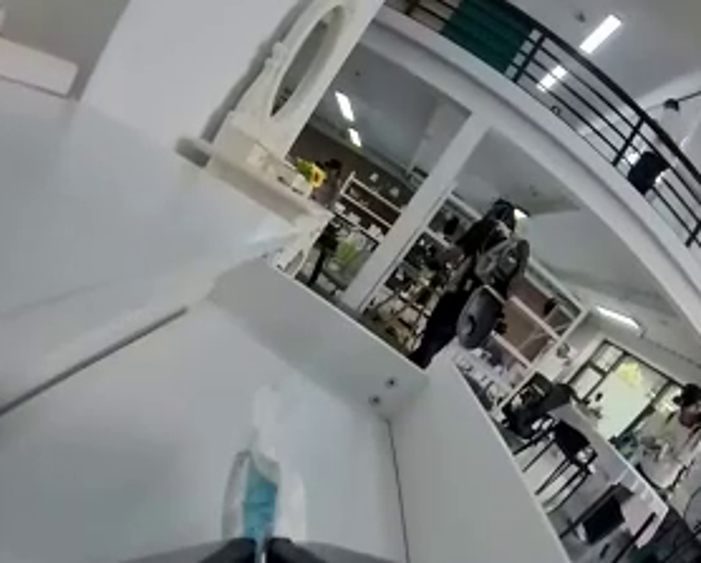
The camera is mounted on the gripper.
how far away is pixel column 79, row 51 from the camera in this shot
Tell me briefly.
That's 42cm.
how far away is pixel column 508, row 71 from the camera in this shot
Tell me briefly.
That's 397cm.
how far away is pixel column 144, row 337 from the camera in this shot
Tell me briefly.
That's 28cm.
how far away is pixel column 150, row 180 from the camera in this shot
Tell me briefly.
That's 23cm.
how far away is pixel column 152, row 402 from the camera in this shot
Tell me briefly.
That's 22cm.
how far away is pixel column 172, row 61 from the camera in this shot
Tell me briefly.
That's 89cm.
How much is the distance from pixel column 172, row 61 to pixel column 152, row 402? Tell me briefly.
About 100cm.
